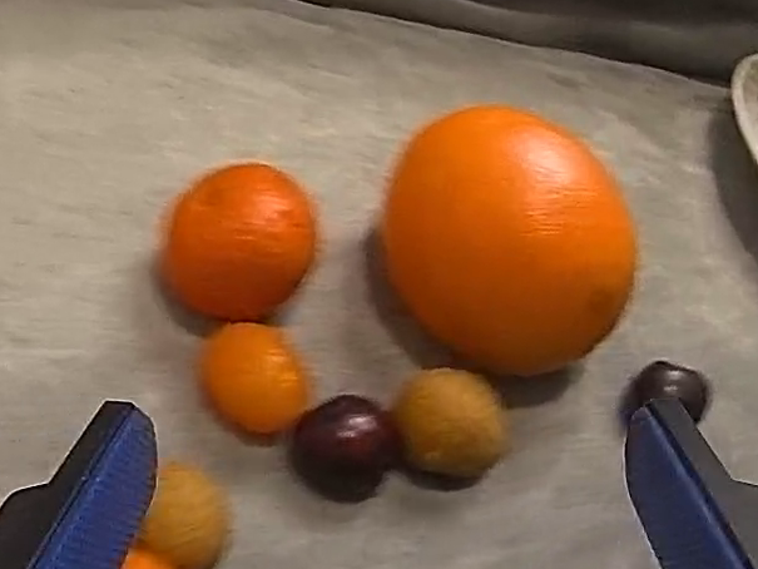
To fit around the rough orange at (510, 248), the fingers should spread 69 mm.
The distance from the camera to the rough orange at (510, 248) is 183 mm.
